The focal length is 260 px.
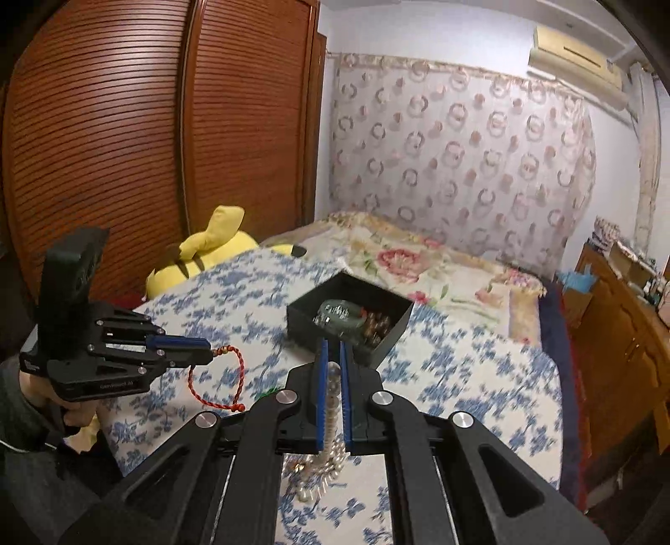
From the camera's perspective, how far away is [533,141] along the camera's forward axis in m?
1.258

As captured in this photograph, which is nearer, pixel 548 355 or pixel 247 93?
pixel 548 355

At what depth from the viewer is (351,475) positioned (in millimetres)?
197

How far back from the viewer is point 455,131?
1.574 meters

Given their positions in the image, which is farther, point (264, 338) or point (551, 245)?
point (551, 245)

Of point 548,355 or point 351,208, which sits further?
point 351,208

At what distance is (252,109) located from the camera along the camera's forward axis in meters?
0.897

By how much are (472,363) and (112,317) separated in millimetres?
442

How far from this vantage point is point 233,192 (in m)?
1.009

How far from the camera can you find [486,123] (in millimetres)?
1414

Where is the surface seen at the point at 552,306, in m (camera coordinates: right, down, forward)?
(1.058, 0.112, 0.914)

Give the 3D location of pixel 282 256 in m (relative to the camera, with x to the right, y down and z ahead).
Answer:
(-0.114, -0.059, 0.564)

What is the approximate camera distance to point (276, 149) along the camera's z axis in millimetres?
1132

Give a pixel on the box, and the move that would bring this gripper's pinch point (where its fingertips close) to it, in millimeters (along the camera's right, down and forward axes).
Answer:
[349, 320], offset (22, 17, 239)

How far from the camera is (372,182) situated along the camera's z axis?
2.130 meters

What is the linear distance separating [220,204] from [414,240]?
102.9cm

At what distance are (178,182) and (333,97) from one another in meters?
1.820

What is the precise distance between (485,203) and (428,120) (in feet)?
2.608

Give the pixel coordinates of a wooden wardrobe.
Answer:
[126, 146]
